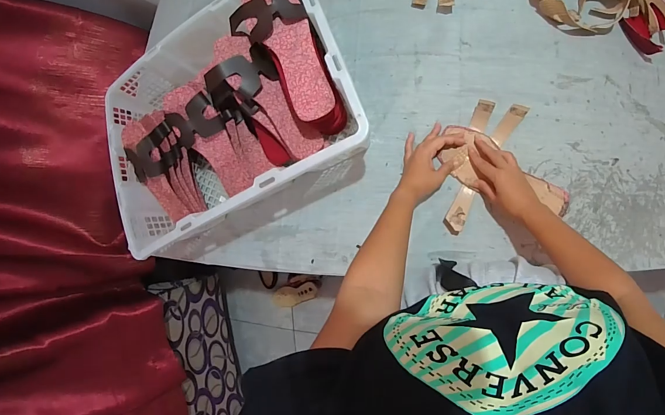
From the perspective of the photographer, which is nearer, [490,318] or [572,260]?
[490,318]

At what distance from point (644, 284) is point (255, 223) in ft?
4.900

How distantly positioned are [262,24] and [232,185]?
278mm

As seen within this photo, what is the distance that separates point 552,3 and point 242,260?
72.9cm

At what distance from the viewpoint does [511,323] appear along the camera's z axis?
0.242 metres

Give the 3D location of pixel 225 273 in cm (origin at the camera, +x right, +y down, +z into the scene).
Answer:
(-50.0, 30.1, 158.8)

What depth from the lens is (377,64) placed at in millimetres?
596

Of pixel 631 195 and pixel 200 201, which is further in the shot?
pixel 200 201

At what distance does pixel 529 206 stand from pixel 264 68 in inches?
17.65

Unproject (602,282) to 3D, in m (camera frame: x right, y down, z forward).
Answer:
(0.288, 0.091, 0.308)

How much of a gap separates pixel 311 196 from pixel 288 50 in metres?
0.255

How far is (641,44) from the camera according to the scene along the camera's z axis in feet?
1.371

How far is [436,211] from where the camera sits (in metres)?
0.565

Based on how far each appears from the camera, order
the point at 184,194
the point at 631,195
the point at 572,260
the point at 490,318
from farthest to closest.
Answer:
1. the point at 184,194
2. the point at 631,195
3. the point at 572,260
4. the point at 490,318

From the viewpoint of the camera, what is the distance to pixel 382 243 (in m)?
0.427

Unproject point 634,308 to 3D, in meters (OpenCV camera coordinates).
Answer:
(0.282, 0.108, 0.247)

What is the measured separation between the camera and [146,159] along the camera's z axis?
0.585m

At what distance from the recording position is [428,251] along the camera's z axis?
1.841 feet

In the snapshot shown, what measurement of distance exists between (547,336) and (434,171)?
0.346 m

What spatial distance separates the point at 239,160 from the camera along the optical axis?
1.974 feet

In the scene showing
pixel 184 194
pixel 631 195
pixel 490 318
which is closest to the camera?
pixel 490 318

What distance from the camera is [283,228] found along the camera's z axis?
64.8cm

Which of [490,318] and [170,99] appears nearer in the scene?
[490,318]
